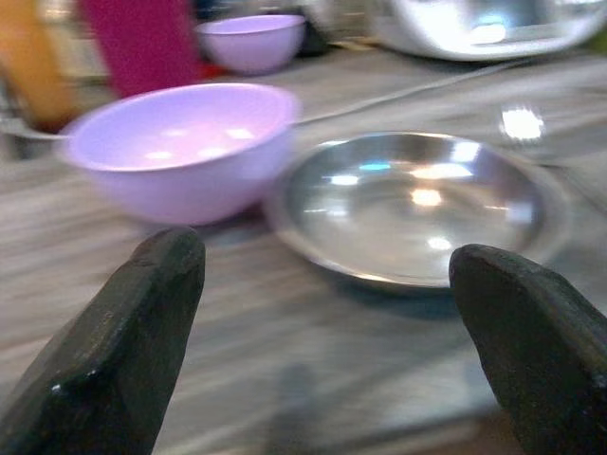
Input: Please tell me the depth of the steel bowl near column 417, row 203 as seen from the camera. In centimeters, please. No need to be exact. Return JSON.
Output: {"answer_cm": 25}
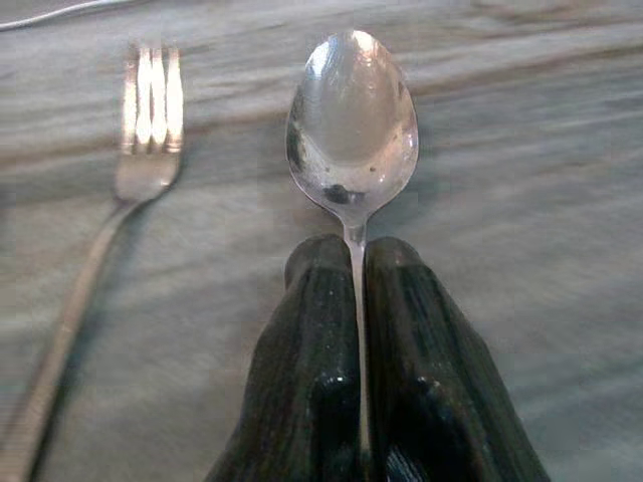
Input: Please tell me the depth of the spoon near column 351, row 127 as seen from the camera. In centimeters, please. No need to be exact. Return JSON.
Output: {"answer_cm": 12}
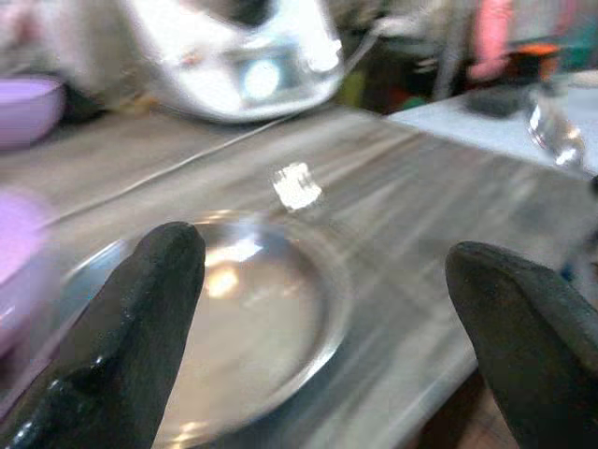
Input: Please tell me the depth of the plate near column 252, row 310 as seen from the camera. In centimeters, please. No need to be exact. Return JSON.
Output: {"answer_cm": 24}
